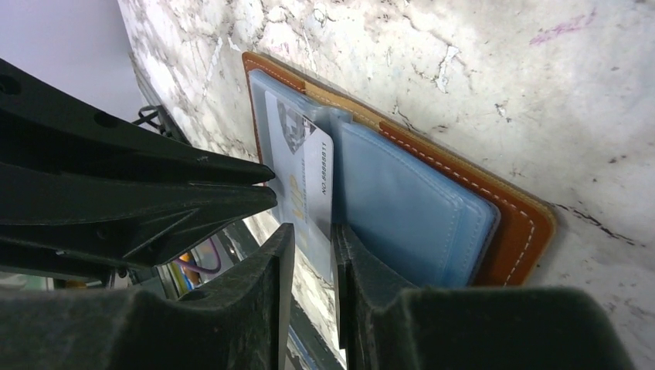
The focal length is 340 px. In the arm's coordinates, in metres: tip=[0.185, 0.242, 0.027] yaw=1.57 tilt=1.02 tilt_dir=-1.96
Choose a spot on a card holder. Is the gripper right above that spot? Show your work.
Card holder: at (526, 227)
Where the gripper would land: (321, 225)
Gap right in the image ≈ 0.077 m
Gap up in the image ≈ 0.044 m
Image right, in the arm's axes = (cos(yaw), sin(yaw)) = (cos(1.57), sin(1.57)) = (0.001, 1.000)
Image up, in the arm's axes = (-sin(yaw), cos(yaw)) = (-1.000, 0.001)
Move = gap right * image right + gap up * image up = 0.077 * (0.001, 1.000) + 0.044 * (-1.000, 0.001) = (-0.044, 0.077) m
New position = tip + move = (0.185, 0.242) + (-0.044, 0.077) = (0.141, 0.319) m
Distance to move = sqrt((-0.044)^2 + 0.077^2) = 0.089 m
Lined up (within 0.02 m)? 0.089 >= 0.02, so no
